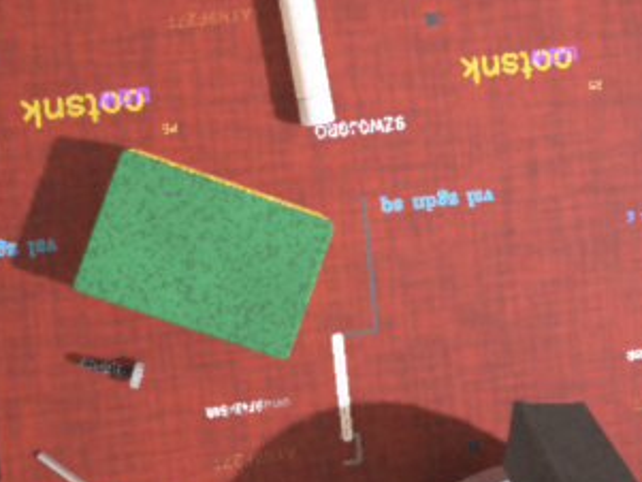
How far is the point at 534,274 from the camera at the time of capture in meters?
0.35

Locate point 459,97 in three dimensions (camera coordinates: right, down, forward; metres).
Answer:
(0.070, -0.074, 0.329)

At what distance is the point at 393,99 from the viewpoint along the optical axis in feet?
1.06

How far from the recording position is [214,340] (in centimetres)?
32.9

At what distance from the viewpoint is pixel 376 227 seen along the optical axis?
1.093ft

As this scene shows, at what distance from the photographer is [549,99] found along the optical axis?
0.34 meters

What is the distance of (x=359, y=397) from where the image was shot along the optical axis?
1.136 feet

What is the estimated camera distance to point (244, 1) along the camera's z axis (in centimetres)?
30.3

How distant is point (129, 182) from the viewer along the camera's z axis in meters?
0.28

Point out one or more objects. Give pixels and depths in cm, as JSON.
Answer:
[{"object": "bolt", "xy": [116, 370], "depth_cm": 31.6}, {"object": "marker", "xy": [295, 3], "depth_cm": 29.2}, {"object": "sponge", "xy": [203, 252], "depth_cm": 29.1}]

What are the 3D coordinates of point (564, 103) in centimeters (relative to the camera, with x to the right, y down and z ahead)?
(12.5, -7.2, 33.9)
